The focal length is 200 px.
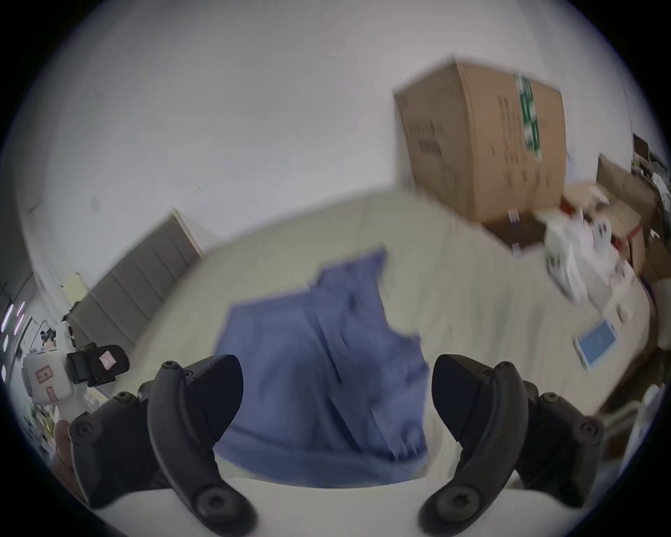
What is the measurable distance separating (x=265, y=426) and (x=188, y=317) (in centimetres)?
55.6

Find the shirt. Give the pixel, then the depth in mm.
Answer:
[319, 363], 344 mm

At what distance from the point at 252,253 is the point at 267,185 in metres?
0.447

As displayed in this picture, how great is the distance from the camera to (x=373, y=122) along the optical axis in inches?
32.60

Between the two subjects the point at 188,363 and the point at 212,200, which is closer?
the point at 188,363

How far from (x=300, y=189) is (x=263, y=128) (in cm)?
40.7

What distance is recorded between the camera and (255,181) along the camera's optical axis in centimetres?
100.5

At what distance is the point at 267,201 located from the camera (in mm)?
1083

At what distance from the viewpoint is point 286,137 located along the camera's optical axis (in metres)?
0.867

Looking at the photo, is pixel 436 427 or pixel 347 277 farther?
pixel 347 277

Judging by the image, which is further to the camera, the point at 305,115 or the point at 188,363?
the point at 305,115

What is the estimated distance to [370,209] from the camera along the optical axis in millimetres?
808

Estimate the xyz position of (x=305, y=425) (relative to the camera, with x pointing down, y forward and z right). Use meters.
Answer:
(0.252, 0.252, -0.049)

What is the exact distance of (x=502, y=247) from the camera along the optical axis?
16.07 inches

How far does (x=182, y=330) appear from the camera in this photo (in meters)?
0.547

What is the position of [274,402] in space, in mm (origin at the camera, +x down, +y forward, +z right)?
(243, 296, -111)

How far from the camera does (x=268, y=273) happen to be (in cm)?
65.1

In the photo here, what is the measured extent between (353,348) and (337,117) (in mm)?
1024
